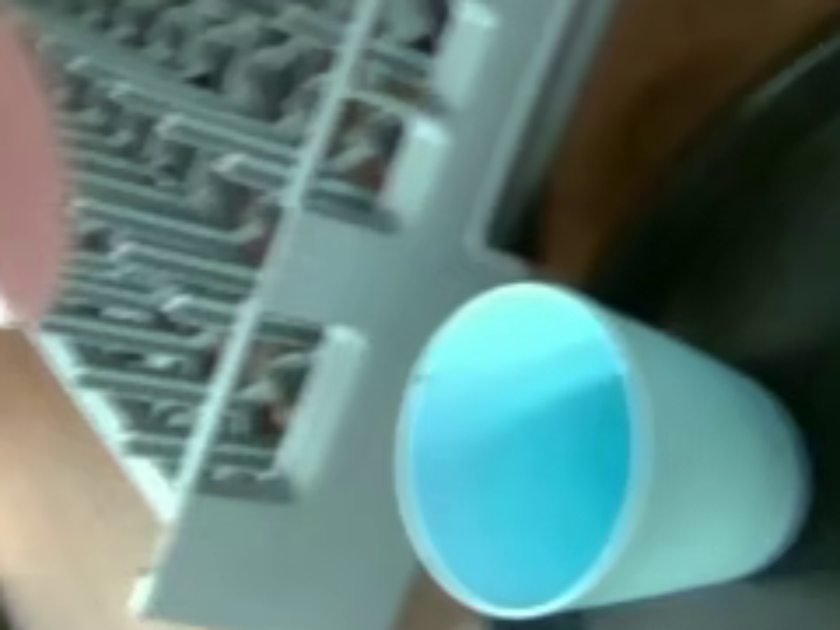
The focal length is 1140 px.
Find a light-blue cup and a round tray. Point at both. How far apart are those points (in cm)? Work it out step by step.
Light-blue cup: pixel (603, 460), depth ≈ 30.6 cm
Round tray: pixel (820, 253), depth ≈ 30.8 cm
Difference across the image ≈ 8.2 cm
Depth difference = 30.8 - 30.6 = 0.2 cm
Total distance = √(difference across the image² + depth difference²) = √(8.2² + 0.2²) = 8.2 cm
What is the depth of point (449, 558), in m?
0.278
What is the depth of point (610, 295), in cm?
34.8
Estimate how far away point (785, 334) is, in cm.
31.1
